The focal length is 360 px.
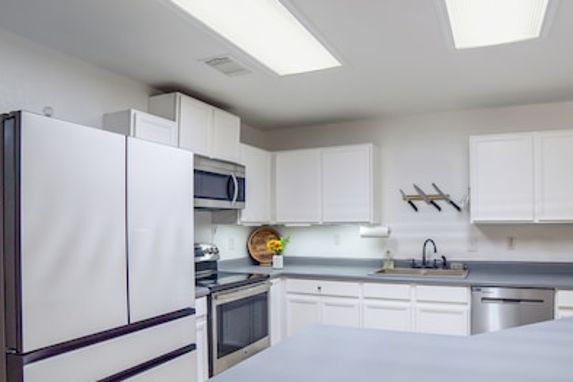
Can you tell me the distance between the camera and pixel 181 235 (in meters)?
2.24

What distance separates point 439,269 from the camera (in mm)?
3303

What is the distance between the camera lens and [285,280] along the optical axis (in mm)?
3604

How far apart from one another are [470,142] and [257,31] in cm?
209

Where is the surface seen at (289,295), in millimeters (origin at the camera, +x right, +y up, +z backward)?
(52, -1035, -3557)

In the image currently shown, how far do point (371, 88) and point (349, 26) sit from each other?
3.18ft

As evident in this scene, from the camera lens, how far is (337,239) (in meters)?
4.03

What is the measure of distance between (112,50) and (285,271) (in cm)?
220

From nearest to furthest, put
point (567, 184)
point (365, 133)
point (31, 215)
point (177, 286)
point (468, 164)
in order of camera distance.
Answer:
point (31, 215)
point (177, 286)
point (567, 184)
point (468, 164)
point (365, 133)

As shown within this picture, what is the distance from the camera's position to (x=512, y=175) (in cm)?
294

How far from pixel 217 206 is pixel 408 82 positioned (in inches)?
72.9

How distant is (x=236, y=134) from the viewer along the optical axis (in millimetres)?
3608

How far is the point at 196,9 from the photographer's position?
82.1 inches

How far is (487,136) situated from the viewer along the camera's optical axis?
306cm

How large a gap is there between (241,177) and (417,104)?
179cm

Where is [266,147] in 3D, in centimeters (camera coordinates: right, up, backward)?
(-19, 49, -458)

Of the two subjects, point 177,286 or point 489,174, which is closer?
point 177,286

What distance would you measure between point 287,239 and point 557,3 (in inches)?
127

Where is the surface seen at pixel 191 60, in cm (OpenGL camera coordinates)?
(-59, 85, -270)

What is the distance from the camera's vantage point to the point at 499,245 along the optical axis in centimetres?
319

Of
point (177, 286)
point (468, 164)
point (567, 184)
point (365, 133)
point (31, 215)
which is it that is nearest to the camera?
point (31, 215)

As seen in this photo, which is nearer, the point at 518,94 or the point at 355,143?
the point at 518,94

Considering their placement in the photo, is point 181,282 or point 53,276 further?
point 181,282
